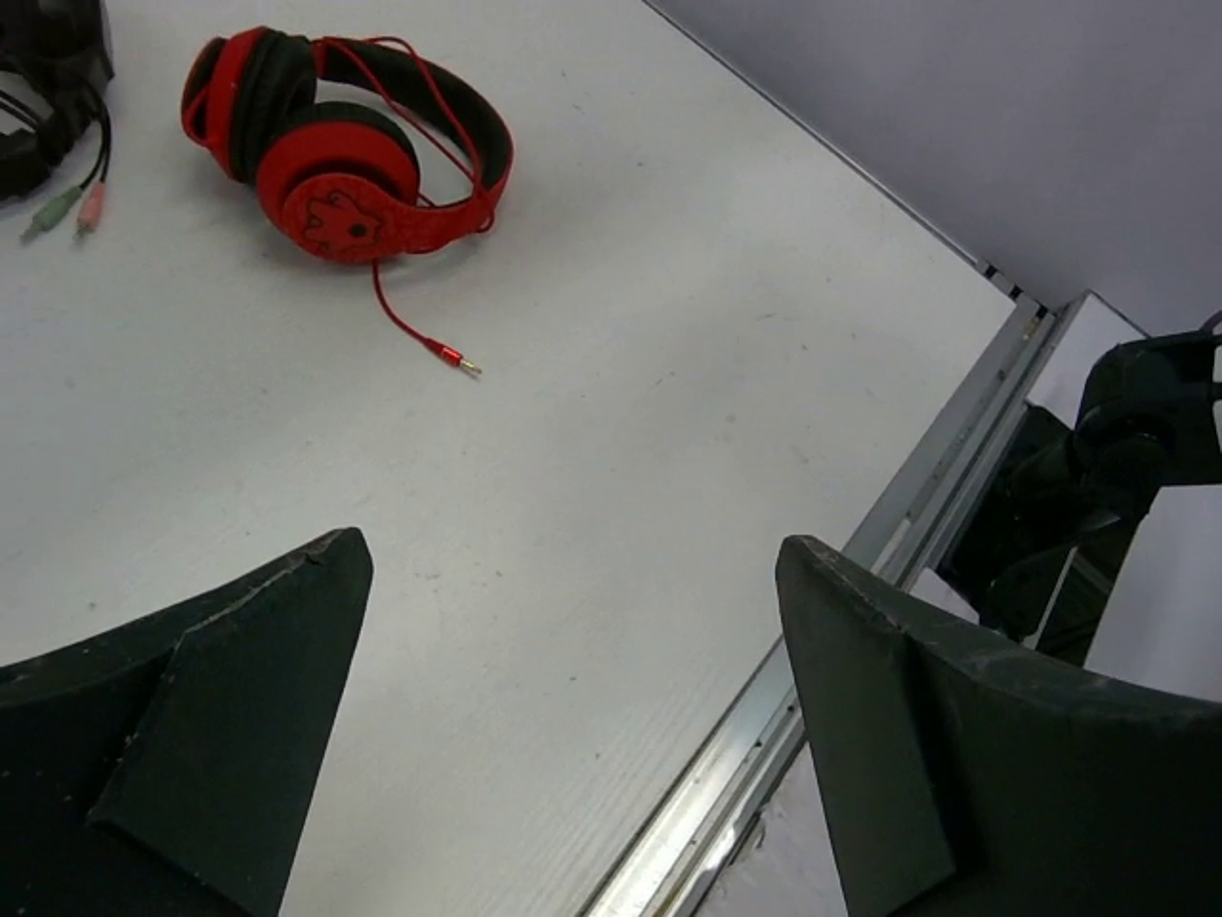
Before I do anything, I need to know how wide the headphones at column 333, row 167 is.
A) 26.9 cm
B) 18.7 cm
B
Looking at this photo, what's the depth of the headphones at column 333, row 167?
A) 39.6 cm
B) 65.5 cm
C) 108.3 cm
A
